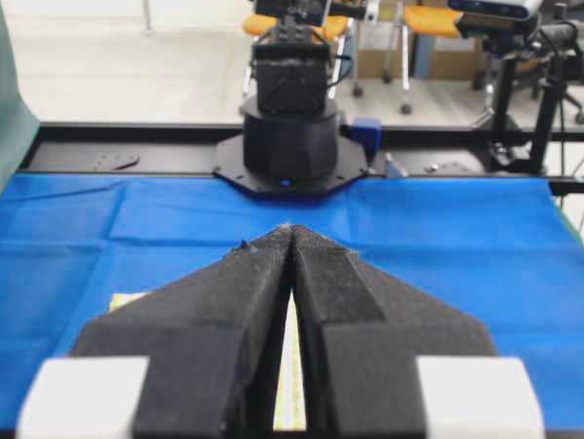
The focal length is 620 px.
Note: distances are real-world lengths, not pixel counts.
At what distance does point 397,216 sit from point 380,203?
0.110 ft

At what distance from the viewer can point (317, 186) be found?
2.430ft

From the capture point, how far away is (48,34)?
4291 millimetres

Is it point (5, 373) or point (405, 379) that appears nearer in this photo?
point (405, 379)

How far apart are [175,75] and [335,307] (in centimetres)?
366.2

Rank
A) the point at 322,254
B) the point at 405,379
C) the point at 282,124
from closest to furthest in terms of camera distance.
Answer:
the point at 405,379, the point at 322,254, the point at 282,124

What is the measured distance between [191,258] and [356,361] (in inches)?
23.01

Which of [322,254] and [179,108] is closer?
[322,254]

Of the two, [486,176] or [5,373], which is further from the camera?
[486,176]

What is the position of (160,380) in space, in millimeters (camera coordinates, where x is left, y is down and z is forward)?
(14, 18, 68)

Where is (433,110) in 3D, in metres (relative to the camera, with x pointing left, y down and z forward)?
(-0.724, -0.556, 3.152)

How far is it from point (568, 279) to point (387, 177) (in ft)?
0.873

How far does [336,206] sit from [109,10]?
13.673ft

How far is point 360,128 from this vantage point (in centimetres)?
85.5

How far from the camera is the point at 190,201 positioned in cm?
74.2

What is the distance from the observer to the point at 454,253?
66.0 cm

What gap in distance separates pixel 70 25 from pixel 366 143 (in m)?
4.215

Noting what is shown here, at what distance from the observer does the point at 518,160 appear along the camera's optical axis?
848 millimetres

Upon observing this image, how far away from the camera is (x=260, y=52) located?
2.192ft

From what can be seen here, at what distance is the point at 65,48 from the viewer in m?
4.020

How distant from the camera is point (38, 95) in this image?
326.6 cm

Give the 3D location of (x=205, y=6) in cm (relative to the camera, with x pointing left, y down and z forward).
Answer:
(60.6, -149.2, 430.4)

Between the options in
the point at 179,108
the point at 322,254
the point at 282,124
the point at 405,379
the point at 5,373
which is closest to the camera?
the point at 405,379
